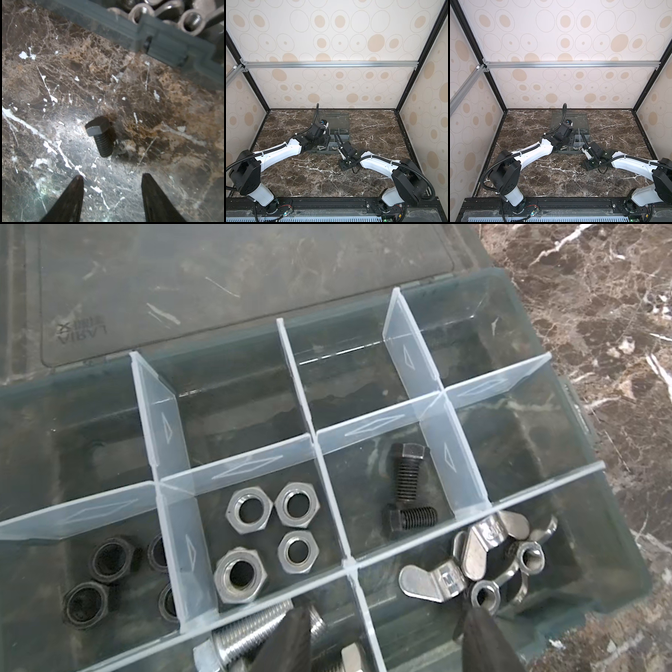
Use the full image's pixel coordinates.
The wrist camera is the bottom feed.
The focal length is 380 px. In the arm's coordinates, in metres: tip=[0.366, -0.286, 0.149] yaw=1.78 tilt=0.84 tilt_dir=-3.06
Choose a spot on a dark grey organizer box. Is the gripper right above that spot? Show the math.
Dark grey organizer box: at (42, 453)
Going straight down, the gripper lands at: (357, 606)
Error right in the picture ~ -0.174 m
Error up in the picture ~ 0.072 m
Picture right, in the arm's axes = (cos(yaw), sin(yaw)) = (cos(1.78), sin(1.78)) = (-0.208, 0.978)
Picture up, in the arm's axes = (-sin(yaw), cos(yaw)) = (-0.978, -0.208)
Move = error right * picture right + error up * picture up = -0.174 * (-0.208, 0.978) + 0.072 * (-0.978, -0.208) = (-0.034, -0.185) m
Goal = tip + move = (0.366, -0.286) + (-0.034, -0.185) = (0.332, -0.471) m
Length of the move = sqrt((-0.034)**2 + (-0.185)**2) = 0.188 m
Lined up (within 0.02 m)? 0.188 >= 0.02, so no
